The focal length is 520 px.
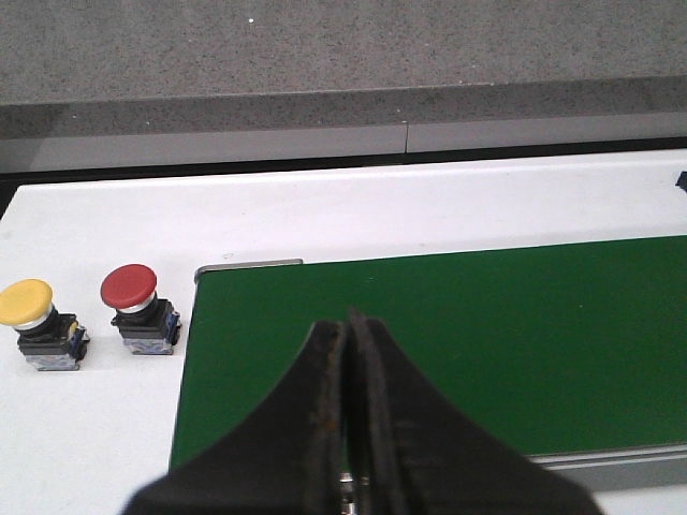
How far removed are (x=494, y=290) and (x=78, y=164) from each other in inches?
17.60

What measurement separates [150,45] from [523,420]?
0.51 meters

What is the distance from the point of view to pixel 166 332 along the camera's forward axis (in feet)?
1.32

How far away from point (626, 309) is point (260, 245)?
12.00 inches

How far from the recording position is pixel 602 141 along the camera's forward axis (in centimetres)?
56.9

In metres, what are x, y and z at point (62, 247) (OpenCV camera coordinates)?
(-0.265, 0.013, 0.500)

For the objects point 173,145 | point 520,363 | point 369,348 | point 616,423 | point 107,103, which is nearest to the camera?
point 369,348

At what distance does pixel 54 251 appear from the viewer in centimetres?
49.7

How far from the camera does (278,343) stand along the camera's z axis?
13.56 inches

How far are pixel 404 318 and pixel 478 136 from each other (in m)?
0.27

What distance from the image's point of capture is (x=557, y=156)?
571mm

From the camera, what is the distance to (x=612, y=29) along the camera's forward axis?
558 mm

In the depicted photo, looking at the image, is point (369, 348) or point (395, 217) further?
point (395, 217)

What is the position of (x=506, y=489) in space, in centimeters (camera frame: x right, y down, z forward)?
(1.6, 2.5, 5.2)

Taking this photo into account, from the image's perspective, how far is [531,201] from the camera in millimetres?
524

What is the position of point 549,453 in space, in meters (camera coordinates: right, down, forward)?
(0.112, 0.120, 0.290)

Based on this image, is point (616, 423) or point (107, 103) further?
point (107, 103)

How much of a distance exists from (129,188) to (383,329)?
51.7 cm

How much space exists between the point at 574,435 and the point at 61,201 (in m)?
0.51

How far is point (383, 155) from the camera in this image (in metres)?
0.57

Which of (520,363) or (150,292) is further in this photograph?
(150,292)

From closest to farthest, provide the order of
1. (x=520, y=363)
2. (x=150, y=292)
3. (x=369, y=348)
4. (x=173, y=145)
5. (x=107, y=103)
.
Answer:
(x=369, y=348) → (x=520, y=363) → (x=150, y=292) → (x=107, y=103) → (x=173, y=145)

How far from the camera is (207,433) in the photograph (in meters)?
0.30
